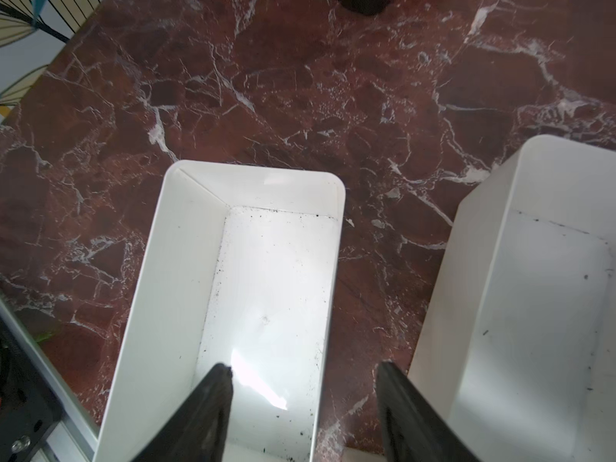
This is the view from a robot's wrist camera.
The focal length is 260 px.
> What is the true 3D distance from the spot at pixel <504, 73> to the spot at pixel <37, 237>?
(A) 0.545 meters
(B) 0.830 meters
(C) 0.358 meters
A
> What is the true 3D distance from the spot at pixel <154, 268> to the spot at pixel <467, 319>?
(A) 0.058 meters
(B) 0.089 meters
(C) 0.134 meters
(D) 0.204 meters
D
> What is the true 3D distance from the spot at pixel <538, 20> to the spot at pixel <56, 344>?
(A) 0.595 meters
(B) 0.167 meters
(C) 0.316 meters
A
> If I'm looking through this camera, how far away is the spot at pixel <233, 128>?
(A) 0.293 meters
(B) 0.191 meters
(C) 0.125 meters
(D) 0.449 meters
A
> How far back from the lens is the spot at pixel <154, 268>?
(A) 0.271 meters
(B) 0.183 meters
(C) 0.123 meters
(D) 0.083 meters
B
